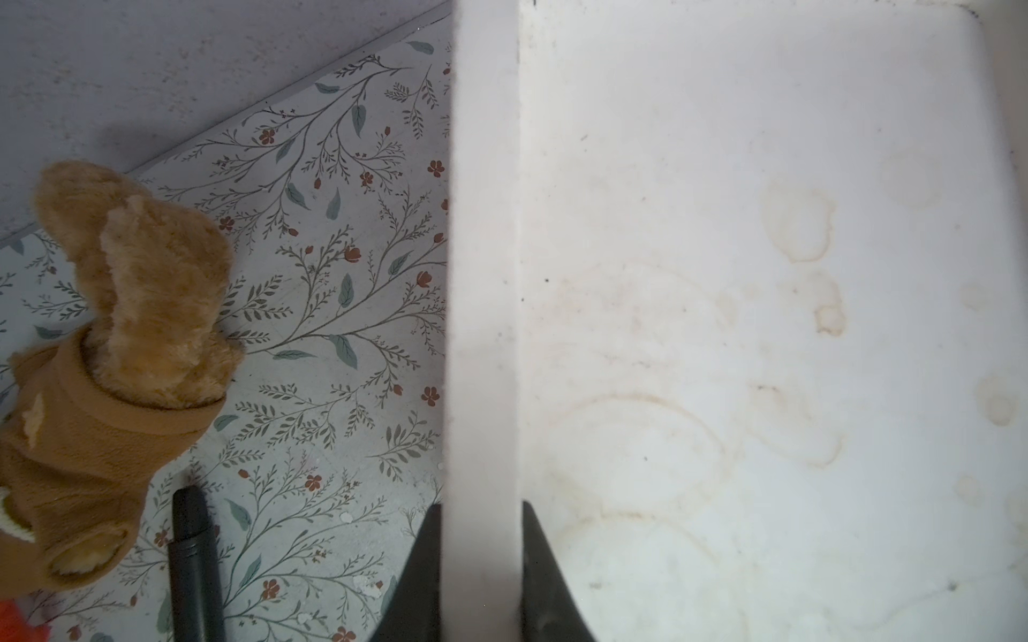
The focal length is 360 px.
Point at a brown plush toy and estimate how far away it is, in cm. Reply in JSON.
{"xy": [123, 391], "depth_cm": 24.5}
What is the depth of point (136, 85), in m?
0.313
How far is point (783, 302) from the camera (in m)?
0.111
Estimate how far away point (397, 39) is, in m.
0.375
